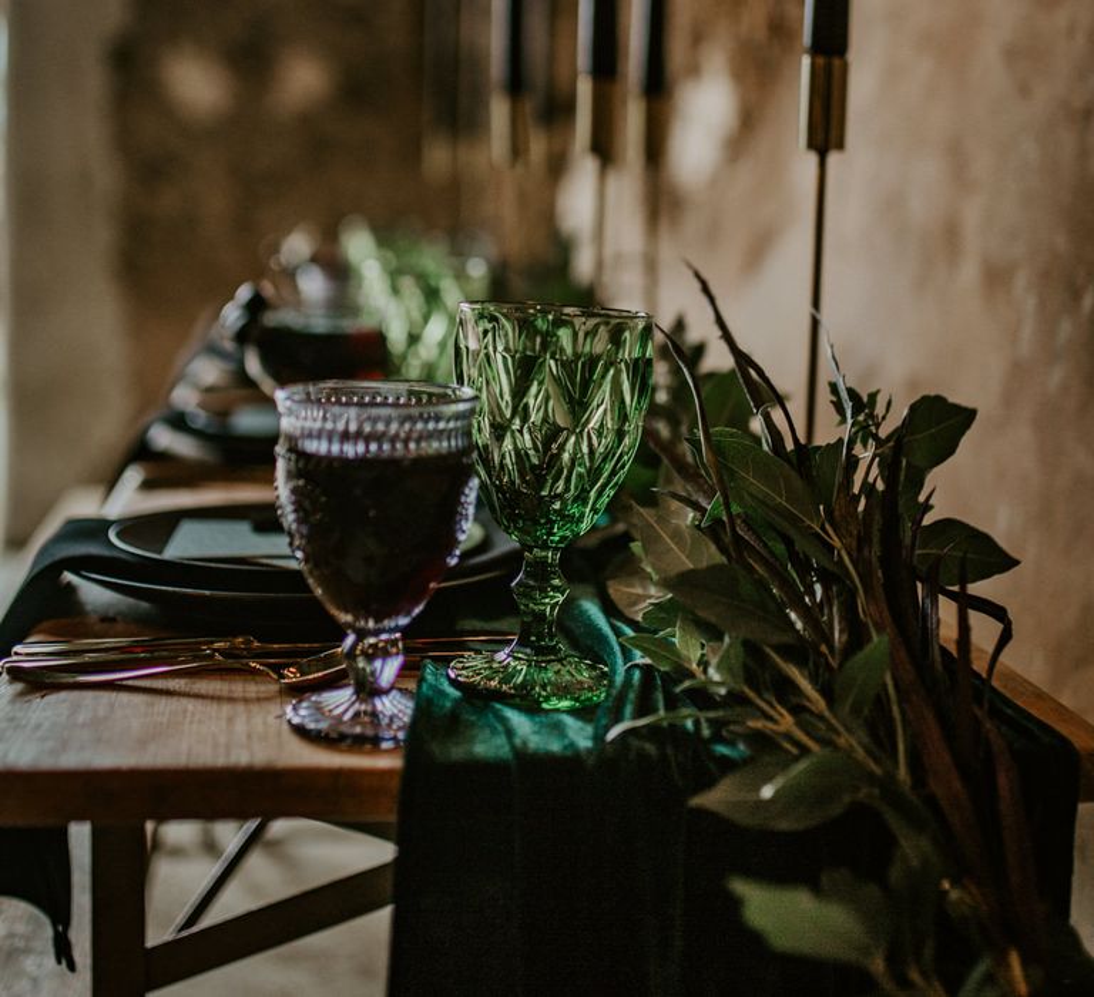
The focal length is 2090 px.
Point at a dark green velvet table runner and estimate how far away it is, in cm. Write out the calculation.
Pixel: (613, 851)
Edge pixels: (402, 851), (1069, 845)
Size in pixels = √((1069 - 402)² + (851 - 845)²) = 667 px
Real size ≈ 28.4 cm
Depth = focal length · real size / size in pixels = 2090 · 28.4 / 667 = 89.0 cm
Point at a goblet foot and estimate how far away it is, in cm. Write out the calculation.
Pixel: (532, 678)
Edge pixels: (449, 672), (607, 685)
Size in pixels = √((607 - 449)² + (685 - 672)²) = 159 px
Real size ≈ 7.4 cm
Depth = focal length · real size / size in pixels = 2090 · 7.4 / 159 = 97.3 cm
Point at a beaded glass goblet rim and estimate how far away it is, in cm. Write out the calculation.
Pixel: (375, 418)
Edge pixels: (279, 416), (470, 419)
Size in pixels = √((470 - 279)² + (419 - 416)²) = 191 px
Real size ≈ 8.3 cm
Depth = focal length · real size / size in pixels = 2090 · 8.3 / 191 = 90.8 cm
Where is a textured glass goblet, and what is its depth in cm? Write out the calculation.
Pixel: (549, 467)
Edge pixels: (532, 704), (560, 305)
Size in pixels = √((560 - 532)² + (704 - 305)²) = 400 px
Real size ≈ 18.7 cm
Depth = focal length · real size / size in pixels = 2090 · 18.7 / 400 = 97.7 cm
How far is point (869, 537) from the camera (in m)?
0.902
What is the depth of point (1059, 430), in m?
1.236
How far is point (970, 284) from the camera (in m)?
1.401
